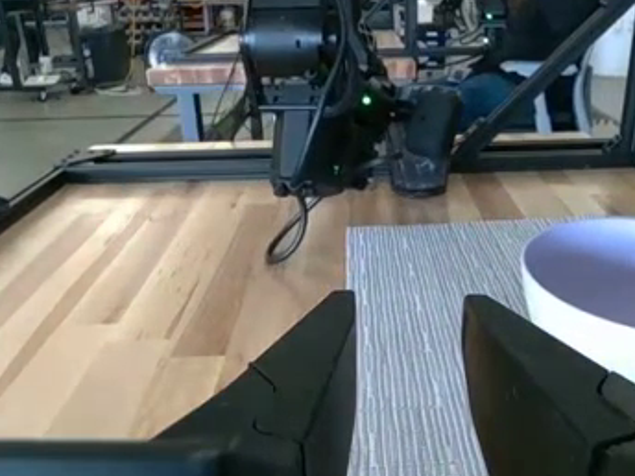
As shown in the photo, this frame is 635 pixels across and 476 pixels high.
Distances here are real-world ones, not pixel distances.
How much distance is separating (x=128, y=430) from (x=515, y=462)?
1.090ft

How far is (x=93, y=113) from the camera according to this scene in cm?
449.8

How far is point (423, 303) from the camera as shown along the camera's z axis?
48.6cm

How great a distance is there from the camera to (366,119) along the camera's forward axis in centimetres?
56.5

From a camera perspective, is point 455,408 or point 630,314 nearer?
point 455,408

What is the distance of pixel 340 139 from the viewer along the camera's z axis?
0.53 meters

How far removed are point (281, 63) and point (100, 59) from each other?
15.201 feet

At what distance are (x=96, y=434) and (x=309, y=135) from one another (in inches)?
10.22

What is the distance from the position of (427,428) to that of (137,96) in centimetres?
460.8

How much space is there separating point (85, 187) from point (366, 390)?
56.9cm

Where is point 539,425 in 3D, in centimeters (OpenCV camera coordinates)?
(2.7, 2.3, 7.1)

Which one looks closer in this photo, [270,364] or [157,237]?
[270,364]

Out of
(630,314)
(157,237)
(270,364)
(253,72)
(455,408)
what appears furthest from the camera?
(157,237)

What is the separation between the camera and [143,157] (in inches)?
33.99

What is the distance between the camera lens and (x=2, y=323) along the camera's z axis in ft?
1.62

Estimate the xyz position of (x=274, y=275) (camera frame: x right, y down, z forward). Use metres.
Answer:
(-0.038, 0.034, 0.544)

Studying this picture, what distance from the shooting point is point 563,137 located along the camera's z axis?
880 millimetres

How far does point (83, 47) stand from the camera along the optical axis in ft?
14.88

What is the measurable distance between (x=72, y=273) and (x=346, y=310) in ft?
1.72

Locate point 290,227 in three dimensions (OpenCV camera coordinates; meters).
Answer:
(-0.026, -0.011, 0.610)

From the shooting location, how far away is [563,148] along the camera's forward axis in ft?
2.77

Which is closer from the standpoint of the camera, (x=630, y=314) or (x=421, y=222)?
(x=630, y=314)

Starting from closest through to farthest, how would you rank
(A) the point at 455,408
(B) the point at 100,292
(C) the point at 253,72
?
(A) the point at 455,408, (C) the point at 253,72, (B) the point at 100,292
